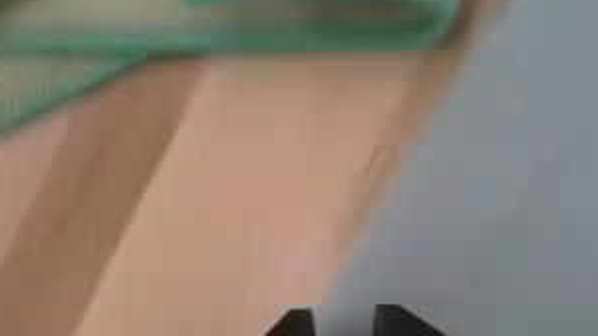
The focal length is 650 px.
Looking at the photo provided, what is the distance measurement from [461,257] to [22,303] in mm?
96

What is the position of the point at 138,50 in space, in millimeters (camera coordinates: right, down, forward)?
(-36, -26, 144)

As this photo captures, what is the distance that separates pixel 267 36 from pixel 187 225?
0.140ft

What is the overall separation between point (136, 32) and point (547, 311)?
0.101 metres

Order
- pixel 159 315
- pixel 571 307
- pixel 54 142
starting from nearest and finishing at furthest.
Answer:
pixel 571 307, pixel 159 315, pixel 54 142

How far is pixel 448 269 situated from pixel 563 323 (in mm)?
22

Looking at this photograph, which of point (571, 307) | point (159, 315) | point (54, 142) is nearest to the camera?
point (571, 307)

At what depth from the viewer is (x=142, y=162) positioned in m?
0.143

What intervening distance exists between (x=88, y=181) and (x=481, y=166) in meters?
0.086

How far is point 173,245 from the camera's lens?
13.5 centimetres

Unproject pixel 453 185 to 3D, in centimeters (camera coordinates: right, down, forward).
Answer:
(2.9, 0.4, 12.3)

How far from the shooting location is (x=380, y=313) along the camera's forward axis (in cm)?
10.2

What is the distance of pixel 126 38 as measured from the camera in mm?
144

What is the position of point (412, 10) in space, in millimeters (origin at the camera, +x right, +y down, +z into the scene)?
(22, -30, 129)

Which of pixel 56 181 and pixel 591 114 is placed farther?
pixel 56 181

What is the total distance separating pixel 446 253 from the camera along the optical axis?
0.120 meters

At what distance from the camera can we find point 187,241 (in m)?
0.134

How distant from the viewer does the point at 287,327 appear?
0.094 m

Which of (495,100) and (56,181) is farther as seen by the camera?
(56,181)

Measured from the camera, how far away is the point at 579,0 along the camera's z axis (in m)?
0.127

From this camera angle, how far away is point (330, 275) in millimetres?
124

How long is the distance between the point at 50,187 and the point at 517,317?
10.5 cm
